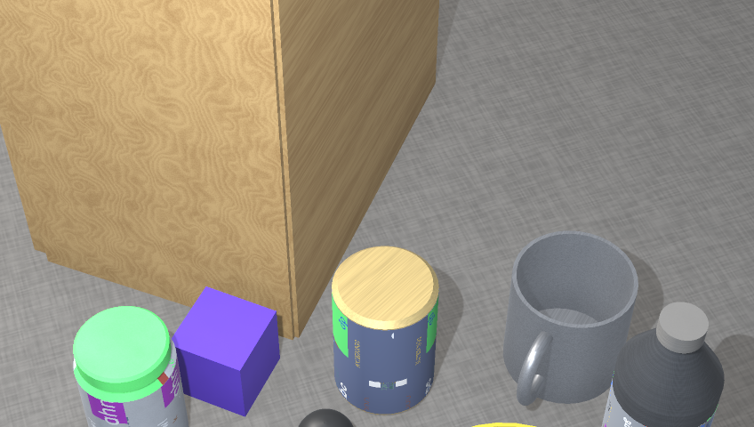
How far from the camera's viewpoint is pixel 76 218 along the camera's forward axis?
3.451ft

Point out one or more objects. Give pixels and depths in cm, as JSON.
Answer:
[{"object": "block", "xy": [227, 350], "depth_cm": 98.1}, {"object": "mug", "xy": [569, 294], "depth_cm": 106.2}]

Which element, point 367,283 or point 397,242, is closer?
point 367,283

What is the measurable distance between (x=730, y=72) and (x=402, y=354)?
48.7 centimetres

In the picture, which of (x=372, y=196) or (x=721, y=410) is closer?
(x=721, y=410)

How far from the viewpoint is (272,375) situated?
40.81 inches

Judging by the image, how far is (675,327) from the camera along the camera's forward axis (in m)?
0.849

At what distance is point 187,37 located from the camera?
2.832 ft

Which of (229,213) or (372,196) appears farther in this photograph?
(372,196)

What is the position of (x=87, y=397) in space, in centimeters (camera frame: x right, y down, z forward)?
(-19.1, 12.1, 91.9)

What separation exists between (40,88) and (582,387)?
438 millimetres

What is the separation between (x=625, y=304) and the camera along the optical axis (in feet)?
3.321

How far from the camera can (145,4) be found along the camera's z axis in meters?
0.856

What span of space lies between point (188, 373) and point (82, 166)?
0.167 metres

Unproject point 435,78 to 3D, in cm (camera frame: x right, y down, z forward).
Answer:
(5.2, -12.1, 124.7)

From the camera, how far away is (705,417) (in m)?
0.881

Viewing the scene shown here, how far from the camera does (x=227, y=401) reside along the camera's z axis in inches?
39.65

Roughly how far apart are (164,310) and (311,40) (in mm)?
289
